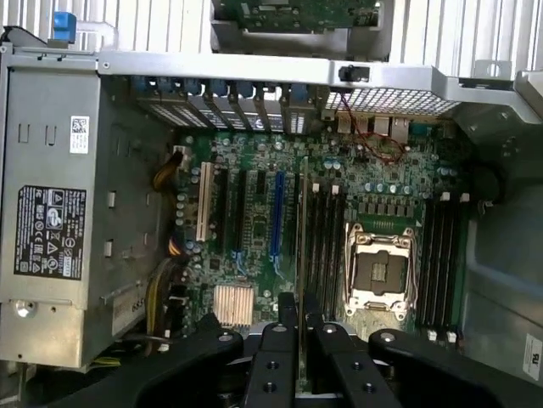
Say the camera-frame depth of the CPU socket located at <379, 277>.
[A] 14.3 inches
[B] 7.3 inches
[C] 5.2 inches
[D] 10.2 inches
A
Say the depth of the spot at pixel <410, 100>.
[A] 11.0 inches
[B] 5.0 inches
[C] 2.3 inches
A
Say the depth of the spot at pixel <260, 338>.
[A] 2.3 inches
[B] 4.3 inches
B
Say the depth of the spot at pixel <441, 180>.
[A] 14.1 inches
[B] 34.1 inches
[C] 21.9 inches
A
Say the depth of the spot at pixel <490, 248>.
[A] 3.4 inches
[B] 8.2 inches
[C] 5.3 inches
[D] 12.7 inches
D
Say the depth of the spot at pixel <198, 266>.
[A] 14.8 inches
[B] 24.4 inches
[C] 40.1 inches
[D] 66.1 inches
A
